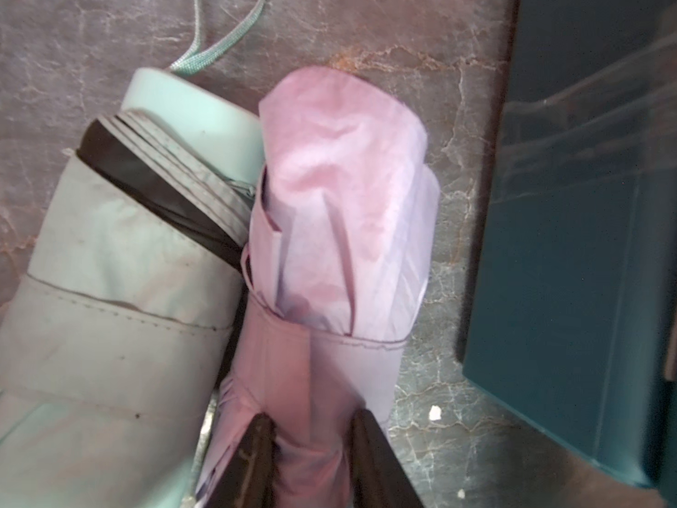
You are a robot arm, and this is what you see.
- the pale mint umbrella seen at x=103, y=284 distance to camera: 0.087m.
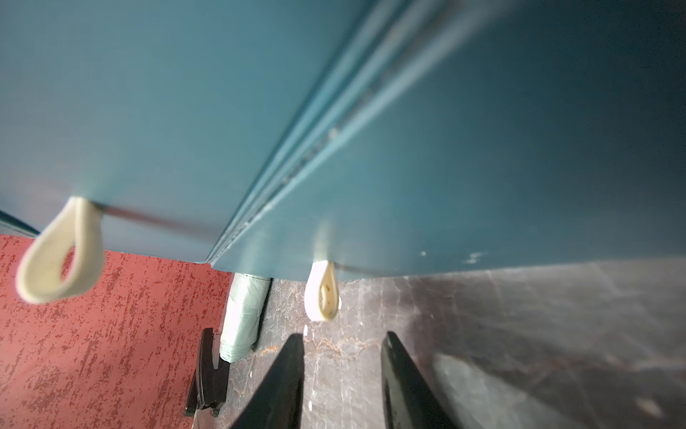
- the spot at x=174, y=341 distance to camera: 0.545m.
